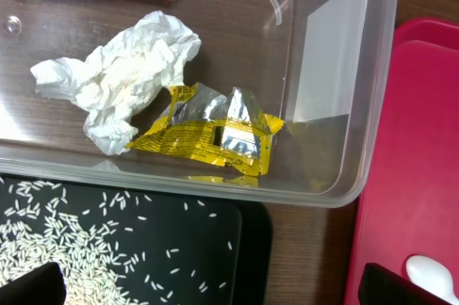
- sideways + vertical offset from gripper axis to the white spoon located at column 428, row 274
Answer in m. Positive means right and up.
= 0.190, -0.129
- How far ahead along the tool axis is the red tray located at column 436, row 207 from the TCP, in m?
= 0.165
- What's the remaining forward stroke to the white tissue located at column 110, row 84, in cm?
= 12.6
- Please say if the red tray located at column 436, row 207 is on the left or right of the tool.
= right
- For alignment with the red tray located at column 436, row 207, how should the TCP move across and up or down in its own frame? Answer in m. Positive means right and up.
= 0.204, -0.081
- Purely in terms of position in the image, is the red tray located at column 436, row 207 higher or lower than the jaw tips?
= higher
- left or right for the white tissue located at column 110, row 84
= left
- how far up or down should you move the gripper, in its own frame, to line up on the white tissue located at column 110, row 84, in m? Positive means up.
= 0.036
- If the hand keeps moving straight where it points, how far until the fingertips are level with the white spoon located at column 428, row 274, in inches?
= 5.2
